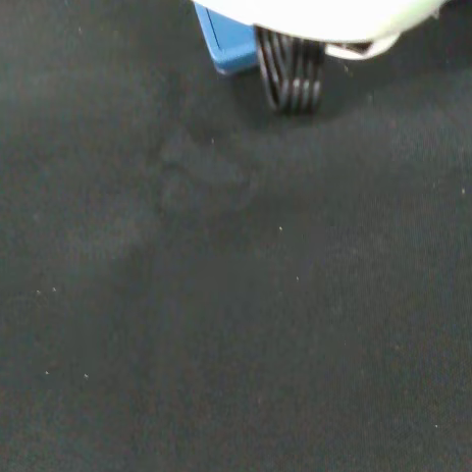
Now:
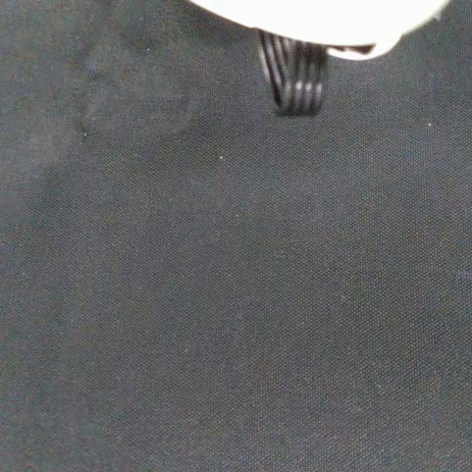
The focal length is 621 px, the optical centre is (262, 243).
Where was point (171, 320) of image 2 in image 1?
[245, 373]
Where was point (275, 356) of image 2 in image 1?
[340, 402]
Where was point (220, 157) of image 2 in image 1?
[279, 228]
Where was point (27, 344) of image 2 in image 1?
[119, 399]
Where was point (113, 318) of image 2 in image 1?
[194, 374]
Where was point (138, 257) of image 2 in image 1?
[212, 319]
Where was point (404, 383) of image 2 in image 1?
[458, 423]
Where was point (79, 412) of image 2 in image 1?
[168, 459]
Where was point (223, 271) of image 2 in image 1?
[288, 328]
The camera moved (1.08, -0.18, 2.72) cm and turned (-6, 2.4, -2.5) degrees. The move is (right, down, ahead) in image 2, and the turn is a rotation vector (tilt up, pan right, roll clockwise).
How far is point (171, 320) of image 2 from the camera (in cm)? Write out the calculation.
Match in image 1: (245, 373)
Lens distortion: small
Without the rotation = (245, 373) rotated by (6, -2.4, 2.5) degrees = (215, 305)
Disparity in x = 215 - 171 = 44 px
Pixels from centre = 215 - 262 = -47 px
Depth = (focal length * move right - pixels from centre * move ahead) / disparity = (621 * 1.08 - (-47) * 2.72) / 44 = (670.68 - (-127.84)) / 44 = 798.52 / 44 = 18.1 cm
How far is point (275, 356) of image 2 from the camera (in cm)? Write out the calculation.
Match in image 1: (340, 402)
Lens distortion: small
Without the rotation = (340, 402) rotated by (6, -2.4, 2.5) degrees = (307, 336)
Disparity in x = 307 - 275 = 32 px
Pixels from centre = 307 - 262 = 45 px
Depth = (focal length * move right - pixels from centre * move ahead) / disparity = (621 * 1.08 - 45 * 2.72) / 32 = (670.68 - 122.4) / 32 = 548.28 / 32 = 17.1 cm
